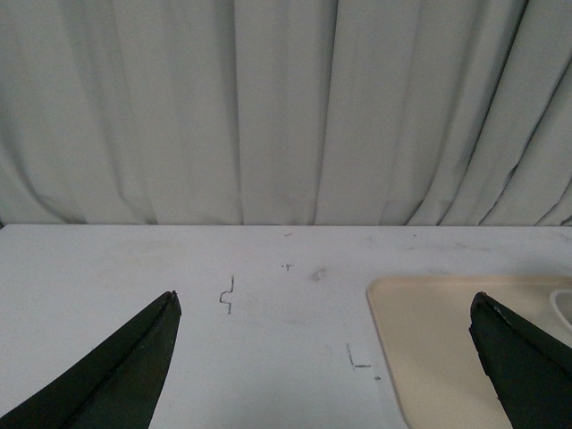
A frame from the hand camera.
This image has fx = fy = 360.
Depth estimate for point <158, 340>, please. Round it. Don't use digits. nine centimetres
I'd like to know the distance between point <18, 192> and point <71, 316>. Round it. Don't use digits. twenty-six centimetres
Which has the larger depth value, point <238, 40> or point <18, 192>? point <18, 192>
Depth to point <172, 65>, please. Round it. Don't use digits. forty-four centimetres
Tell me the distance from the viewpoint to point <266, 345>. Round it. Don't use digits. thirty-nine centimetres
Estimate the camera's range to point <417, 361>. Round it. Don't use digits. thirty-eight centimetres
